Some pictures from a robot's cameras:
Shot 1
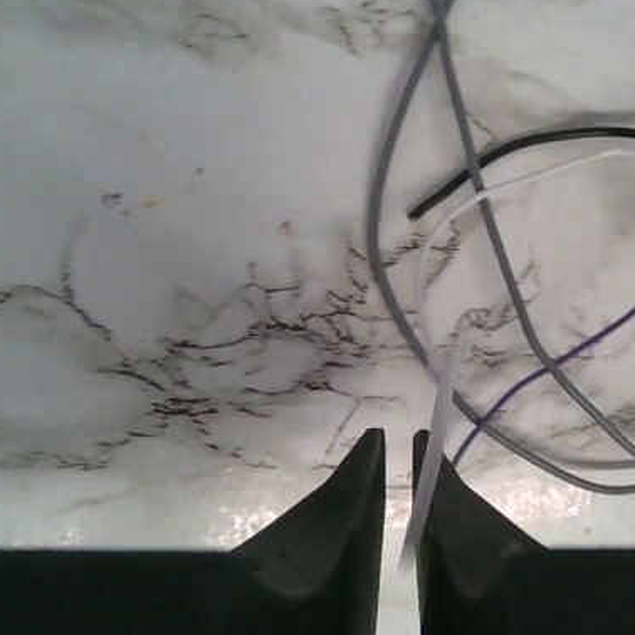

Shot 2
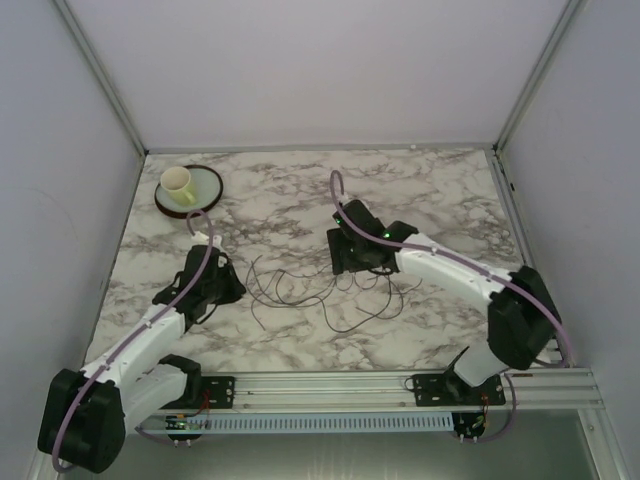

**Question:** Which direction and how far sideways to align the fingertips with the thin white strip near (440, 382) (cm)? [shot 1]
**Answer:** 1.6 cm to the right

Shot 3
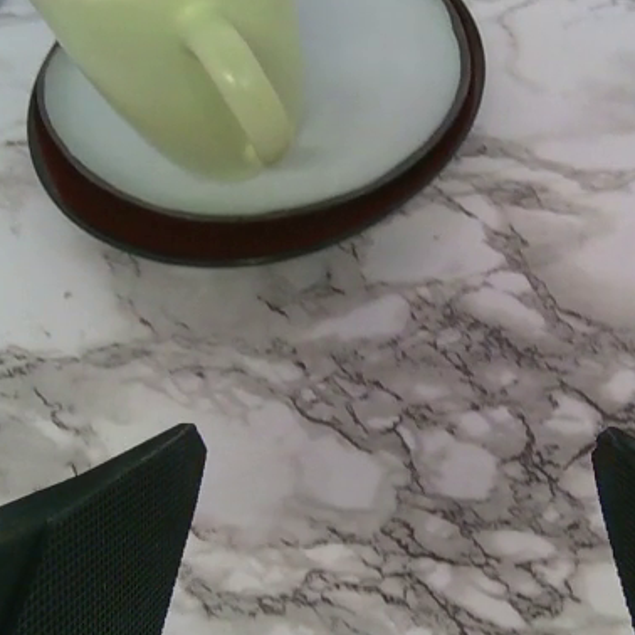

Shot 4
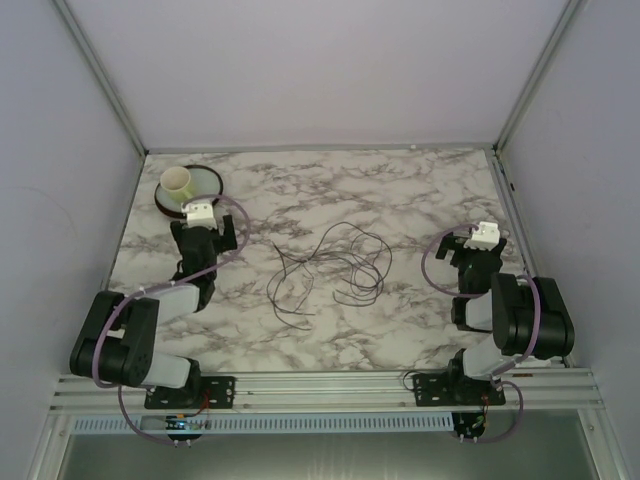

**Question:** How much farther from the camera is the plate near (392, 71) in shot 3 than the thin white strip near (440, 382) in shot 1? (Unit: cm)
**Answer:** 11.5 cm

